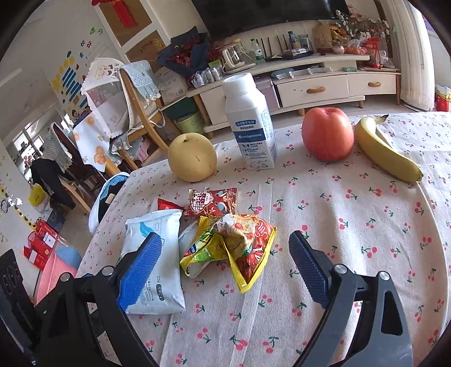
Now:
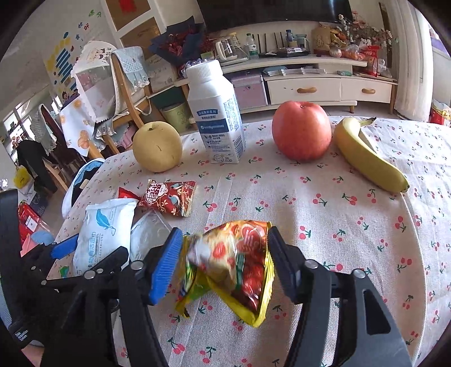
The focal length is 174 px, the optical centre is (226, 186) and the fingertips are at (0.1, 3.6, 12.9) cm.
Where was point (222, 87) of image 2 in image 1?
[257, 99]
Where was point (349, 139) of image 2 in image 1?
[368, 137]
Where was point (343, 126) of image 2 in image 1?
[361, 126]
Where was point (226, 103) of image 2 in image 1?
[262, 114]
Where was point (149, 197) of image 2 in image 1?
[195, 206]
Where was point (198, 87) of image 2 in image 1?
[235, 100]
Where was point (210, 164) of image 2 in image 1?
[247, 170]
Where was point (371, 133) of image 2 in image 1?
[385, 130]
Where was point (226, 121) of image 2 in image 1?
[263, 130]
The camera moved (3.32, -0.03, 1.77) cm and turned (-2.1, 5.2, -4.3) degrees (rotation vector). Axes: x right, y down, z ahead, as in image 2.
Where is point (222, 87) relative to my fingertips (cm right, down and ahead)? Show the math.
Match in image 1: (257, 99)
Lens distortion: too large to triangulate
Estimated depth ≈ 16.9 cm
Right of the camera ≈ -0.5 cm
Down from the camera ≈ -10.9 cm
Offset = (right, down, depth) - fingertips = (-0.5, -10.9, 16.9) - (0.1, 3.6, 12.9) = (-0.6, -14.5, 4.0) cm
Between the fingers? no
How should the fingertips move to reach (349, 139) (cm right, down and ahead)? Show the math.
Match in image 1: (368, 137)
Lens distortion: too large to triangulate
Estimated depth ≈ 16.7 cm
Right of the camera ≈ 14.9 cm
Down from the camera ≈ -5.8 cm
Offset = (right, down, depth) - fingertips = (14.9, -5.8, 16.7) - (0.1, 3.6, 12.9) = (14.8, -9.4, 3.8) cm
Between the fingers? no
